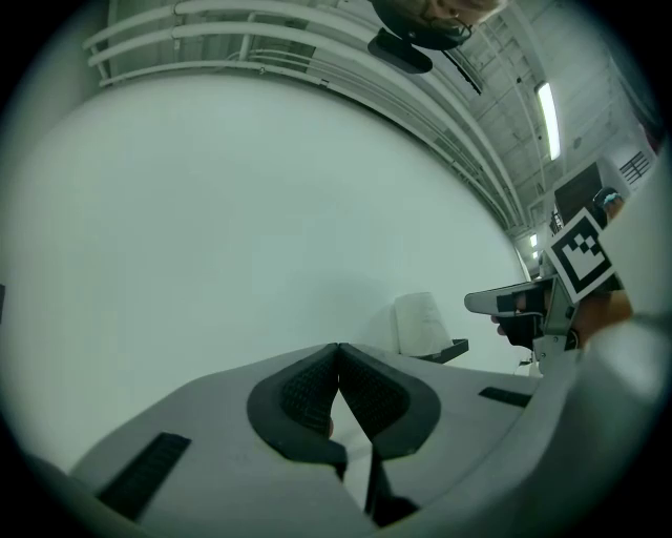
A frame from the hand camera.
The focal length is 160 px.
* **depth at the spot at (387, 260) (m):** 0.37
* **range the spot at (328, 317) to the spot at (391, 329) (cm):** 14
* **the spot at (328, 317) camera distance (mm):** 260
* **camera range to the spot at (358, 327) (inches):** 11
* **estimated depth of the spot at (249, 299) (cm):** 22
